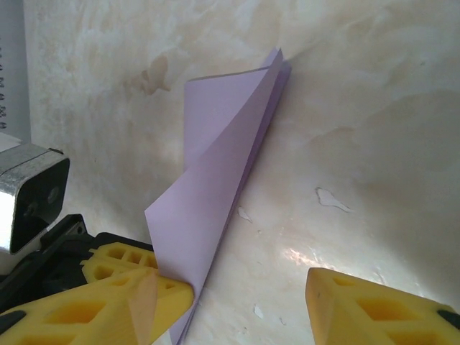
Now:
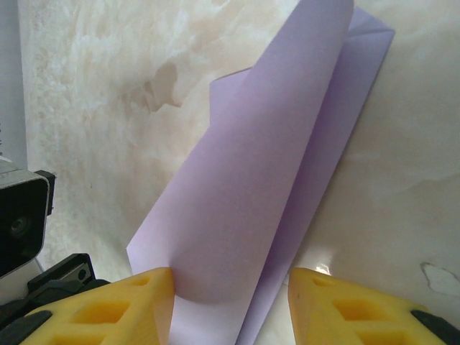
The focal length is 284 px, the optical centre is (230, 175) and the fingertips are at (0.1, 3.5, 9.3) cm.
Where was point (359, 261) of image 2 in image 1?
[281, 192]
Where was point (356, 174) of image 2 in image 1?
[280, 134]
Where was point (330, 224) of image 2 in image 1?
[264, 169]
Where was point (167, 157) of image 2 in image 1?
[160, 130]
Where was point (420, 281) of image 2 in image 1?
[314, 199]
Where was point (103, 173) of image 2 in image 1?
[105, 148]
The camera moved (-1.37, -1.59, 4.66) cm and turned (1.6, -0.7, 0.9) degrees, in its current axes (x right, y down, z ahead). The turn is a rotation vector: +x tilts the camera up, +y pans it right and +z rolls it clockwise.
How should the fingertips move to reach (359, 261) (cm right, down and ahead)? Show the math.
In image 1: (281, 192)
Lens distortion: small
Without the rotation = (281, 192) rotated by (-1.6, 0.7, -0.9) degrees = (285, 199)
Shift in x = 285 - 359 = -74 px
Pixels from centre = 285 - 230 = 55 px
Depth = (focal length * move right - pixels from centre * move ahead) / shift = (284 * (-1.37) - 55 * 4.66) / (-74) = (-389.08 - 256.3) / (-74) = -645.38 / (-74) = 8.7 cm
Right of the camera = (x - centre x) * depth / focal length = (359 - 230) * 8.7 / 284 = 4.0 cm
Down from the camera = (y - centre y) * depth / focal length = (261 - 175) * 8.7 / 284 = 2.6 cm
From the fingertips = (right, down, depth) - fingertips = (4.0, 2.6, 8.7) - (0.1, 3.5, 9.3) = (3.9, -0.9, -0.6) cm
Would the fingertips close on that exact spot? maybe
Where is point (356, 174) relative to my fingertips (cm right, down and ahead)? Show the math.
In image 1: (280, 134)
Lens distortion: small
Without the rotation = (280, 134) rotated by (-1.6, 0.7, -0.9) degrees = (283, 141)
Shift in x = 283 - 356 = -73 px
Pixels from centre = 283 - 230 = 53 px
Depth = (focal length * move right - pixels from centre * move ahead) / shift = (284 * (-1.37) - 53 * 4.66) / (-73) = (-389.08 - 246.98) / (-73) = -636.06 / (-73) = 8.7 cm
Right of the camera = (x - centre x) * depth / focal length = (356 - 230) * 8.7 / 284 = 3.9 cm
Down from the camera = (y - centre y) * depth / focal length = (174 - 175) * 8.7 / 284 = 0.0 cm
From the fingertips = (right, down, depth) - fingertips = (3.9, 0.0, 8.7) - (0.1, 3.5, 9.3) = (3.8, -3.5, -0.6) cm
Would the fingertips close on that exact spot? no
